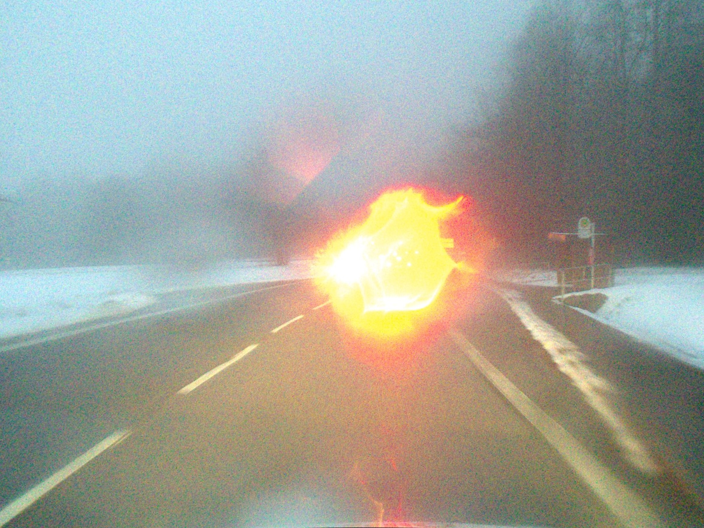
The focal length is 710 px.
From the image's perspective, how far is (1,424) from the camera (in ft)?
19.9

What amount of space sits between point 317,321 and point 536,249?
37.7m

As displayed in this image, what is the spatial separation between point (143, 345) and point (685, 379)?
25.9ft

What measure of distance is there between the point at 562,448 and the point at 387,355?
5314mm

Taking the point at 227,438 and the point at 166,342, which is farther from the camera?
the point at 166,342

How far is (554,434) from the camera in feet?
20.9

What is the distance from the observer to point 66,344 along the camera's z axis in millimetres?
11343

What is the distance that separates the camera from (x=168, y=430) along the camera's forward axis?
6.13m

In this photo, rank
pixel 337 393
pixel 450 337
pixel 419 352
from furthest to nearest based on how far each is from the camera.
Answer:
pixel 450 337 > pixel 419 352 > pixel 337 393

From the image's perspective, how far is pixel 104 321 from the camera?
15029mm

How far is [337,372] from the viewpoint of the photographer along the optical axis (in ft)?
31.1

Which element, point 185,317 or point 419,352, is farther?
point 185,317

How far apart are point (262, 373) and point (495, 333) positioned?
7896 mm

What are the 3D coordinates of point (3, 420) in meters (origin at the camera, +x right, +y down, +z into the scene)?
(-3.00, 1.29, 6.16)

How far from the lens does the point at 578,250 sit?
31.0 meters

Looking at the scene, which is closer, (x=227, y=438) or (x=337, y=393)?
(x=227, y=438)

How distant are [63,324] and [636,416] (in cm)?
1130

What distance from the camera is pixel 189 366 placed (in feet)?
30.8

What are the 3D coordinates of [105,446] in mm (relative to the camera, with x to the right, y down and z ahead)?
(-1927, 1362, 5588)

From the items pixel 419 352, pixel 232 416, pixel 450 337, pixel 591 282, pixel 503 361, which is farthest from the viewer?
pixel 591 282

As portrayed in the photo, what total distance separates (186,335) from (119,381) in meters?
4.46

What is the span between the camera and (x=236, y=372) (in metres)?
8.96

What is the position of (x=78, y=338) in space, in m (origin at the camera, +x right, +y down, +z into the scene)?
(-4.71, 1.21, 12.30)
